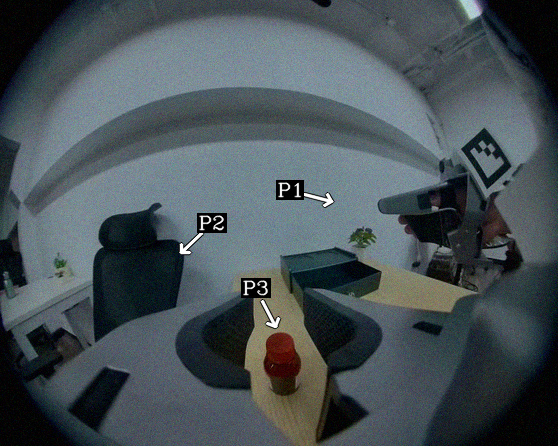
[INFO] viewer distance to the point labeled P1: 634 millimeters.
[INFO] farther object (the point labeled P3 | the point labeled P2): The point labeled P2.
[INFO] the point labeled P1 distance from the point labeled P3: 586 millimeters.
